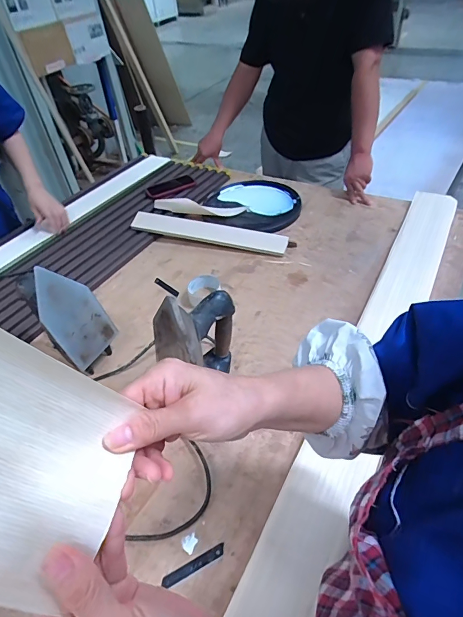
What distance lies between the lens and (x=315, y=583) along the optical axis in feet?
1.67

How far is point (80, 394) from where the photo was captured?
0.768 feet

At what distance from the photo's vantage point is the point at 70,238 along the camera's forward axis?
3.789ft

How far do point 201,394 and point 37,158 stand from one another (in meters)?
2.70

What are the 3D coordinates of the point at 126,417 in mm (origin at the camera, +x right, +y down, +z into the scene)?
(-69, 71, 252)

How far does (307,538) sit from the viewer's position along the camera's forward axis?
21.61 inches

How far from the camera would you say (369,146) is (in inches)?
51.35

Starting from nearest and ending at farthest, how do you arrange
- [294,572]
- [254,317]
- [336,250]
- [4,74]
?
[294,572]
[254,317]
[336,250]
[4,74]

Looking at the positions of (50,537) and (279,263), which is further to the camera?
(279,263)

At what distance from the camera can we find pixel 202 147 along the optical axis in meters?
1.42

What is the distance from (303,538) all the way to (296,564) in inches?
1.37

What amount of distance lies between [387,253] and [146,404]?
90.5 cm

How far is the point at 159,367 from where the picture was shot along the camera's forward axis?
0.26m

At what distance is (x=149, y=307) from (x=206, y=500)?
1.601ft

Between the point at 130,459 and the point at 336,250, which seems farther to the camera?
the point at 336,250

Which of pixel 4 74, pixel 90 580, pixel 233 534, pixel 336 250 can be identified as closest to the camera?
pixel 90 580

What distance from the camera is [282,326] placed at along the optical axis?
0.87 m

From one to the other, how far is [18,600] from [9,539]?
0.091ft

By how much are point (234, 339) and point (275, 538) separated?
0.41 meters

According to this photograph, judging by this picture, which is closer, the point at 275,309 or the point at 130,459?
the point at 130,459

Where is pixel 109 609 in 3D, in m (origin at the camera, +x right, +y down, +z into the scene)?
(-0.062, 0.152, 0.195)

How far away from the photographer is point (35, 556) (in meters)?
0.20

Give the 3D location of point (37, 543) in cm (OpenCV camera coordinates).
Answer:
(-10.3, 12.4, 20.4)
